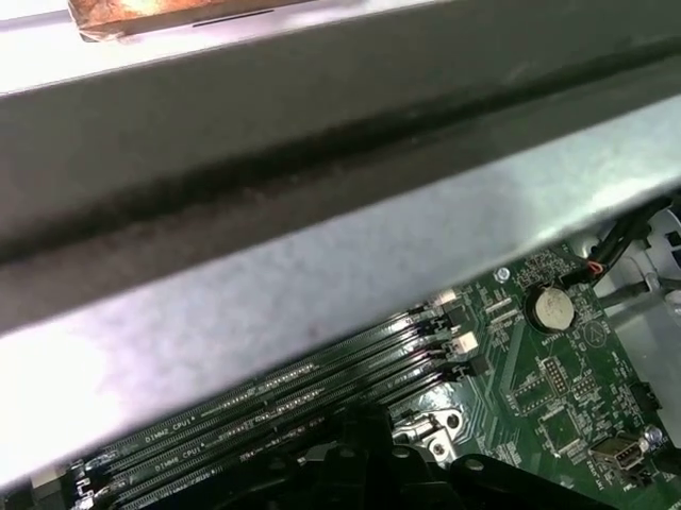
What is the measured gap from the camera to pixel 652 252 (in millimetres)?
237

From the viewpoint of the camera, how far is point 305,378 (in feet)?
0.549

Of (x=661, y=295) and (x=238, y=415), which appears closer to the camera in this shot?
(x=238, y=415)

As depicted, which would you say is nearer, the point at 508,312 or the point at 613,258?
the point at 508,312

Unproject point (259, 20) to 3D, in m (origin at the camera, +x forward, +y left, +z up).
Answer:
(0.227, 0.043, 0.131)

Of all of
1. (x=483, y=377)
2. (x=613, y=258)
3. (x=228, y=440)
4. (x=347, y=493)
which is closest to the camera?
(x=347, y=493)

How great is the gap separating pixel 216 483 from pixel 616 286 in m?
0.232

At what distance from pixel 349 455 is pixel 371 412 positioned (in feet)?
0.125

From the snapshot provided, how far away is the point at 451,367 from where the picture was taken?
17.8 centimetres

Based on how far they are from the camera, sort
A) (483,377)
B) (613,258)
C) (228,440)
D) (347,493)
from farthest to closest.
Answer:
(613,258) → (483,377) → (228,440) → (347,493)

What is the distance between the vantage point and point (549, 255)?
0.679 feet

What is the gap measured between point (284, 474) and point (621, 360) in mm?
186

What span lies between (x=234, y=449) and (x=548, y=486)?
11.0 cm

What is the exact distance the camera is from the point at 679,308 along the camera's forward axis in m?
0.229

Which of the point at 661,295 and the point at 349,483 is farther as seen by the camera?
the point at 661,295

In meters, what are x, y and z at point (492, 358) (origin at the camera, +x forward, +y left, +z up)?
(0.187, -0.068, -0.044)

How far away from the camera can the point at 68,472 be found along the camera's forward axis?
13.5 cm

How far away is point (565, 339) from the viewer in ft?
0.648

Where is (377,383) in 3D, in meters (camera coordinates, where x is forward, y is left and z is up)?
(0.173, -0.016, -0.050)

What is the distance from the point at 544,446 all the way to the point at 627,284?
10.9cm

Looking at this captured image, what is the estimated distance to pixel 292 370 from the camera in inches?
6.58

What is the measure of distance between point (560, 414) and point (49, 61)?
28.9 cm

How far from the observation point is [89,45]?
0.671 feet
